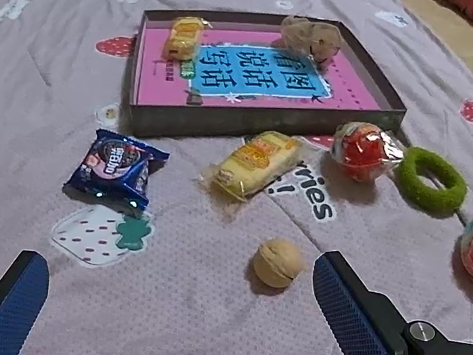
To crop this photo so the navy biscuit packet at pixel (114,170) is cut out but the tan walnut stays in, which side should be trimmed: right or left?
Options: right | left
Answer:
left
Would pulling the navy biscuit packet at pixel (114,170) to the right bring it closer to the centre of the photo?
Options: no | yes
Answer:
yes
